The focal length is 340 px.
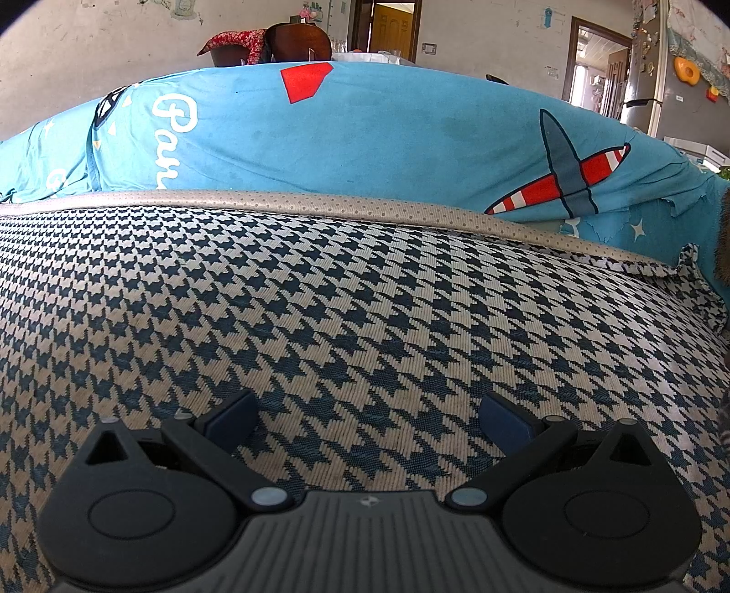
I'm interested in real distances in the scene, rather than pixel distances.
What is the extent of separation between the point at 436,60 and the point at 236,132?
3.893 metres

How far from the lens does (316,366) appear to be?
16.9cm

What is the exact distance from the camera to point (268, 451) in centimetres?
13.0

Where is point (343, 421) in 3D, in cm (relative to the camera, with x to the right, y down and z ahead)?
(-1.1, 4.6, 14.5)

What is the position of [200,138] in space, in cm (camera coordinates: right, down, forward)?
(-20.2, -21.4, 33.2)

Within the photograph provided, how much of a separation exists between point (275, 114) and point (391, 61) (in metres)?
1.569

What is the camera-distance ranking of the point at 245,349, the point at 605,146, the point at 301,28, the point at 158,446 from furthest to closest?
the point at 301,28 > the point at 605,146 > the point at 245,349 > the point at 158,446

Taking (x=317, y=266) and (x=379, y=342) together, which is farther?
(x=317, y=266)

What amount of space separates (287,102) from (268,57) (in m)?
1.288

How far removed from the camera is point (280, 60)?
113.8 centimetres

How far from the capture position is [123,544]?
33 millimetres

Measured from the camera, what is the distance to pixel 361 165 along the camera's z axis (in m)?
0.329

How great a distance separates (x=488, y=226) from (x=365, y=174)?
136 millimetres

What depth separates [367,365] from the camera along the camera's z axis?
0.172 meters

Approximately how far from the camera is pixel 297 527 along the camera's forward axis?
0.046 metres

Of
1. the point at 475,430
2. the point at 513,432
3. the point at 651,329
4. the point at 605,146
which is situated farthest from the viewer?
the point at 605,146

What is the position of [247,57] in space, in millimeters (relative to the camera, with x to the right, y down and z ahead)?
(-563, -1206, 1166)

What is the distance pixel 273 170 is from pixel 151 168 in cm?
18.4

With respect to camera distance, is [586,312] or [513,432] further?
[586,312]

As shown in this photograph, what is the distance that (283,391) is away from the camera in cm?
15.5

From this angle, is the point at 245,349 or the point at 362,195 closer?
the point at 245,349

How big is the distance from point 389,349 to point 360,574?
14.5 cm

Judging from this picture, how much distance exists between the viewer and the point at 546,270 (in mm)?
264
